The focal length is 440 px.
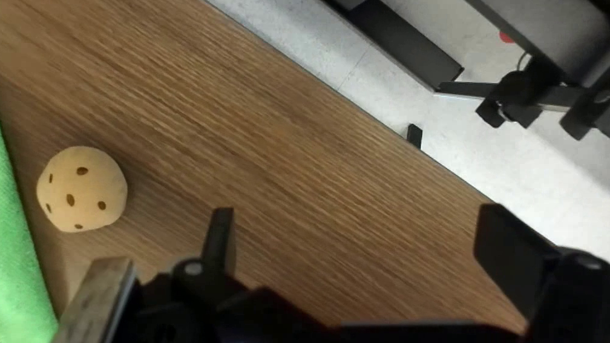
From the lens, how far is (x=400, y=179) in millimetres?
304

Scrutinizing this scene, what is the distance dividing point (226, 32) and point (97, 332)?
0.739ft

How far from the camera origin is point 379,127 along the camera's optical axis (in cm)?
29.8

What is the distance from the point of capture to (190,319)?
0.111 m

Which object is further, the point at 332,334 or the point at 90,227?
the point at 90,227

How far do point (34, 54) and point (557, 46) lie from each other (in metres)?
0.325

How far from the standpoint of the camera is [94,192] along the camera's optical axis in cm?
27.3

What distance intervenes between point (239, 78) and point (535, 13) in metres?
0.185

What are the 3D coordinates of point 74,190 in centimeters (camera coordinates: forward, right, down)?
(27.1, -14.4, 1.2)

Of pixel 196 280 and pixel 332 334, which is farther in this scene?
pixel 196 280

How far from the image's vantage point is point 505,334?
3.72 inches

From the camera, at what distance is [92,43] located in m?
0.275

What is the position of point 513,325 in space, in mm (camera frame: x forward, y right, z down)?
(334, 153, 114)

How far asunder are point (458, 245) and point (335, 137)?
0.117 m

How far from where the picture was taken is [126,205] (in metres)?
0.297

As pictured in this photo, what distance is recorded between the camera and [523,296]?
0.443 feet

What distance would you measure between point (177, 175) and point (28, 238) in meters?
0.112

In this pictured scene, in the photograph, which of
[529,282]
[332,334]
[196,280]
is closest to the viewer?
[332,334]

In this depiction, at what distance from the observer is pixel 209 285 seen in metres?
0.106

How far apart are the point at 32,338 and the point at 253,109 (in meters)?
0.224

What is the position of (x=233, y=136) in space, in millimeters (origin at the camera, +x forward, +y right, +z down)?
(291, -48, -23)

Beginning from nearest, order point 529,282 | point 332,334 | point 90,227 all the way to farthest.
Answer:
point 332,334 < point 529,282 < point 90,227
